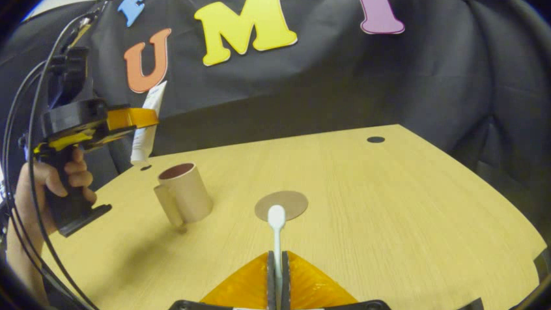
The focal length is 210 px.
<question>Pixel [331, 55] vs the cup at [183, 193], which is nearer the lens?</question>
<answer>the cup at [183, 193]</answer>
<question>Where along the depth axis is pixel [155, 164], counting from the camera? In inches, please.</question>
<answer>around 29.4 inches</answer>
<question>Compute the norm of the vector from pixel [320, 20] to the cup at [183, 193]. In inches, please.</question>
<answer>around 26.4 inches</answer>
<question>Guess how far the counter at [417, 213] is from the lens. In inches, please.</question>
<answer>around 9.1 inches</answer>
<question>Do you think pixel [320, 20] or the toothbrush at [277, 226] is closer to the camera?</question>
<answer>the toothbrush at [277, 226]</answer>
